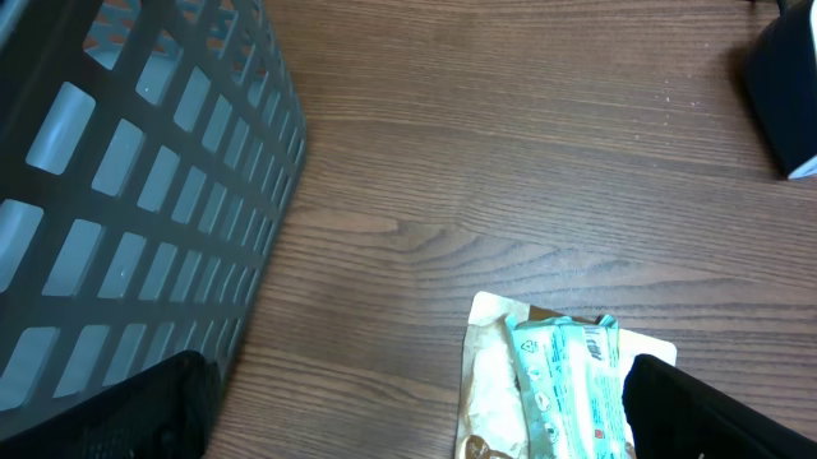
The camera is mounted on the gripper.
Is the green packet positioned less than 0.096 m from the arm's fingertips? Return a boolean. False
